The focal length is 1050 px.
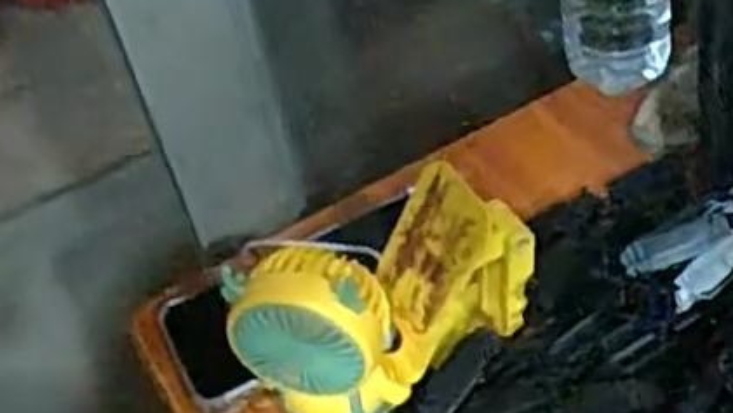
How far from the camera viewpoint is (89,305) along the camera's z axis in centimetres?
151.3

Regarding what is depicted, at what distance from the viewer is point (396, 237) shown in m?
0.504

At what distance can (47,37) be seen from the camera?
5.793 feet

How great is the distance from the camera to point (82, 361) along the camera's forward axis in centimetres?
144.7

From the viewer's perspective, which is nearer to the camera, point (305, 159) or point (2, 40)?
point (305, 159)

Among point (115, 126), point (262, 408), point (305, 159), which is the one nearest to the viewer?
point (262, 408)

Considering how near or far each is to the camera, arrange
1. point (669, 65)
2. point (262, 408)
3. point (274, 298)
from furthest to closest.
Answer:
point (669, 65) > point (262, 408) > point (274, 298)

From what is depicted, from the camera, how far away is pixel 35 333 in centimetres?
151.0

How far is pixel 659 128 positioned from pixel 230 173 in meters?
0.537

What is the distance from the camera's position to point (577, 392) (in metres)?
0.453

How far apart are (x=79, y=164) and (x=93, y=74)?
164 mm

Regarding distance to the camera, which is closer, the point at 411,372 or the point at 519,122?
the point at 411,372

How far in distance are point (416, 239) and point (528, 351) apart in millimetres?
72

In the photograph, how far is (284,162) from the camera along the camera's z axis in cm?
108.0

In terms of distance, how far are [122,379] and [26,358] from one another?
191mm

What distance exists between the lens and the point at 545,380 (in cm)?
46.2

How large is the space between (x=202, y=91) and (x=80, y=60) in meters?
0.847

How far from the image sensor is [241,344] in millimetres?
468

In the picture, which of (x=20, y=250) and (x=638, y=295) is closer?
(x=638, y=295)

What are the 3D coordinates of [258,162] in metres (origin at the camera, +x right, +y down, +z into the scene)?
(-0.106, -0.044, 1.065)

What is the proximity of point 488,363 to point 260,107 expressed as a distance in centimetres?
55.6

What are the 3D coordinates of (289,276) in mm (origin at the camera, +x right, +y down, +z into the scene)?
(-31, 29, 448)

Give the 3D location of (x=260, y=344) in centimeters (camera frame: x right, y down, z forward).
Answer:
(-4.4, 5.8, 46.4)
